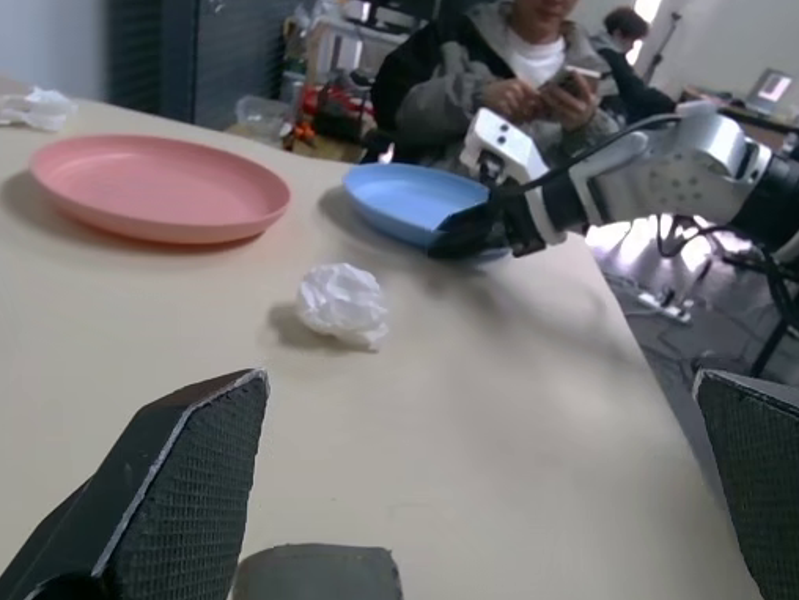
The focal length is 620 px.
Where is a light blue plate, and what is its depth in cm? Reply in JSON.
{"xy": [405, 200], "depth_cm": 63.7}
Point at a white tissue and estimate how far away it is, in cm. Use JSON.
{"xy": [338, 303], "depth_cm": 36.6}
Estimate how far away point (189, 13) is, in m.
1.008
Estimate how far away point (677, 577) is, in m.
0.285
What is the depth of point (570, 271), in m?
0.602
